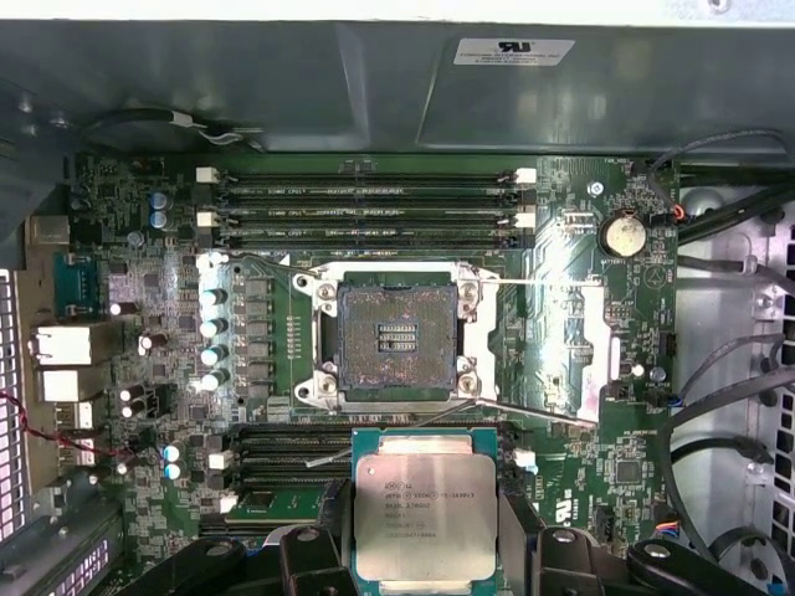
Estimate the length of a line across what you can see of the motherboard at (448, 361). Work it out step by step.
Real size ≈ 28.8 cm
Edges: (108, 365), (671, 359)
Size in the image = √((671 - 108)² + (365 - 359)²) = 563 px
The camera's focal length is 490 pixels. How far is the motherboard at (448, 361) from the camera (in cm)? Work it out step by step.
Depth = focal length · real size / size in the image = 490 · 28.8 / 563 = 25.1 cm
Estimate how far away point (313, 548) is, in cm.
10.1
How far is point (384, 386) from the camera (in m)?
0.25
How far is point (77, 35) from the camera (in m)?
0.13
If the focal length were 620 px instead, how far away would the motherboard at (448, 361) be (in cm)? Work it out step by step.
Depth = focal length · real size / size in the image = 620 · 28.8 / 563 = 31.7 cm
